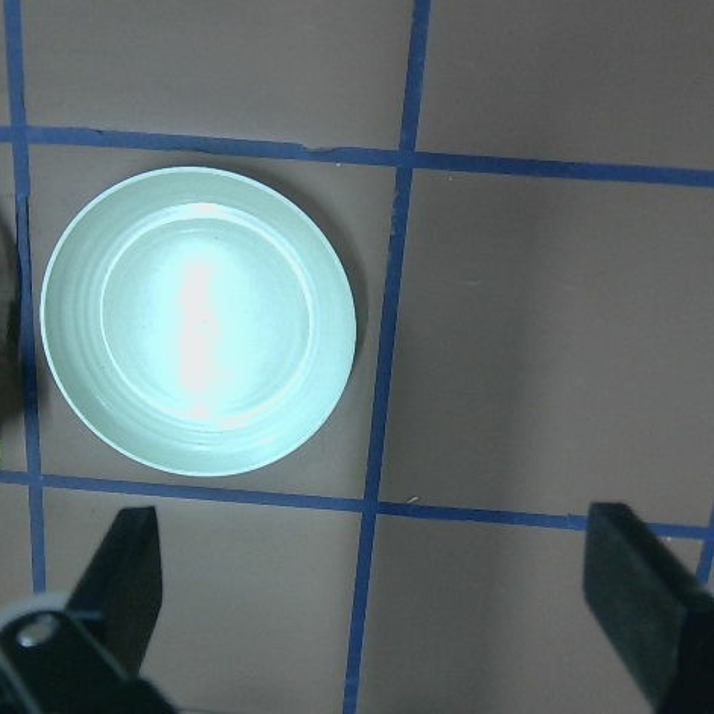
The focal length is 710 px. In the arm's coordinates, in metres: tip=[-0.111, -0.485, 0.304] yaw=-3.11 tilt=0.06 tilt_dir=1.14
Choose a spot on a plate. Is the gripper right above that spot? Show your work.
Plate: pixel (197, 311)
Going straight down, the gripper lands at: (361, 285)
Gap right in the image ≈ -0.104 m
Gap up in the image ≈ -0.014 m
Image right, in the arm's axes = (cos(yaw), sin(yaw)) = (cos(-3.11), sin(-3.11)) = (-1.000, -0.032)
Image up, in the arm's axes = (-sin(yaw), cos(yaw)) = (0.032, -1.000)
Move = gap right · image right + gap up · image up = -0.104 · (-1.000, -0.032) + (-0.014) · (0.032, -1.000) = (0.104, 0.017) m
Goal = tip + move = (-0.111, -0.485) + (0.104, 0.017) = (-0.007, -0.468) m
Distance to move = √(0.104² + 0.017²) = 0.105 m
Lined up (within 0.02 m)? 0.105 ≥ 0.02, so no
